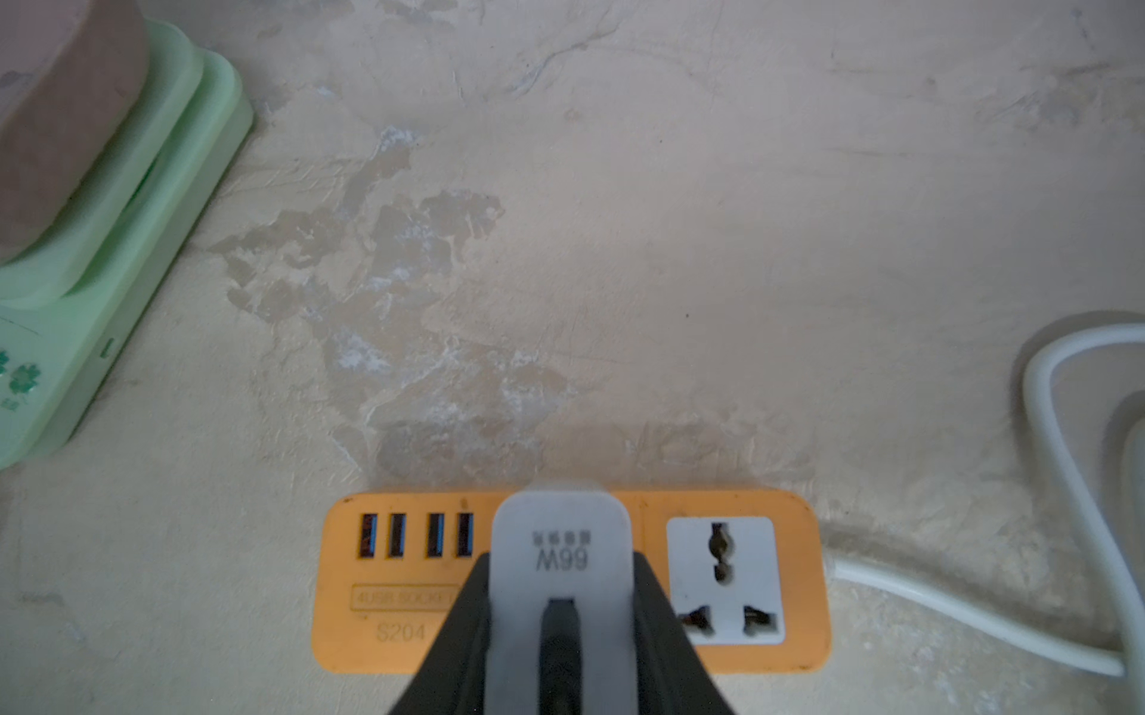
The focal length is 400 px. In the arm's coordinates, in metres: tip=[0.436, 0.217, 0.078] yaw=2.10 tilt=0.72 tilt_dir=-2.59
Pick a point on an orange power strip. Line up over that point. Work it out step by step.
Orange power strip: at (383, 599)
Spot straight below the gripper: (568, 583)
Gap right in the picture ≈ -0.059 m
Gap up in the picture ≈ -0.012 m
Picture right, in the arm's axes = (cos(yaw), sin(yaw)) = (cos(2.10), sin(2.10)) = (-0.505, 0.863)
Picture up, in the arm's axes = (-sin(yaw), cos(yaw)) = (-0.863, -0.505)
Move = gap right × picture right + gap up × picture up = -0.059 × (-0.505, 0.863) + (-0.012) × (-0.863, -0.505) = (0.040, -0.045) m
New position = tip + move = (0.436, 0.217) + (0.040, -0.045) = (0.476, 0.172) m
Length of the move = √(0.040² + (-0.045)²) = 0.060 m
Lined up before moving (within 0.02 m)? 0.060 ≥ 0.02, so no
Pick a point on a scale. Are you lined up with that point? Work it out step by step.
Scale: at (173, 157)
Spot straight below the gripper: (568, 583)
Gap right in the picture ≈ -0.169 m
Gap up in the picture ≈ 0.144 m
Picture right, in the arm's axes = (cos(yaw), sin(yaw)) = (cos(2.10), sin(2.10)) = (-0.505, 0.863)
Picture up, in the arm's axes = (-sin(yaw), cos(yaw)) = (-0.863, -0.505)
Move = gap right × picture right + gap up × picture up = -0.169 × (-0.505, 0.863) + 0.144 × (-0.863, -0.505) = (-0.039, -0.219) m
New position = tip + move = (0.436, 0.217) + (-0.039, -0.219) = (0.397, -0.002) m
Length of the move = √((-0.039)² + (-0.219)²) = 0.222 m
Lined up (within 0.02 m)? 0.222 ≥ 0.02, so no
